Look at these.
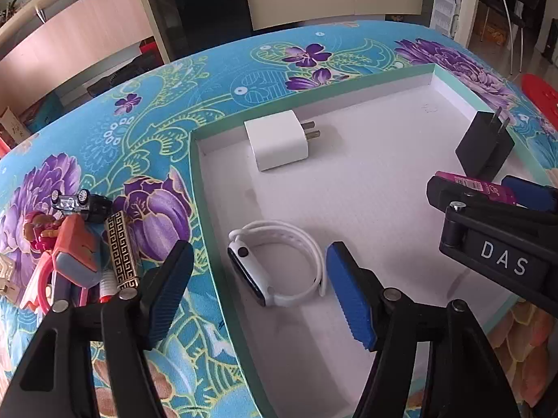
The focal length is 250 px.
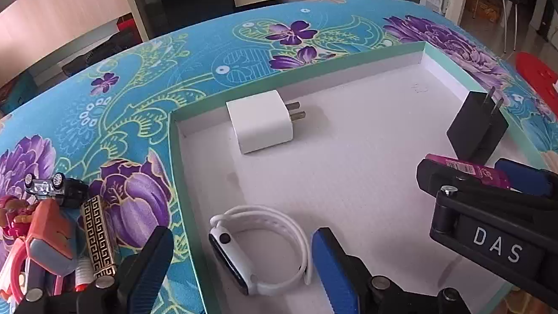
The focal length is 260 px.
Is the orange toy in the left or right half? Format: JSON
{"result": "left"}
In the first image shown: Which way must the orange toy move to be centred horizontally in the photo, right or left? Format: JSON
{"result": "right"}
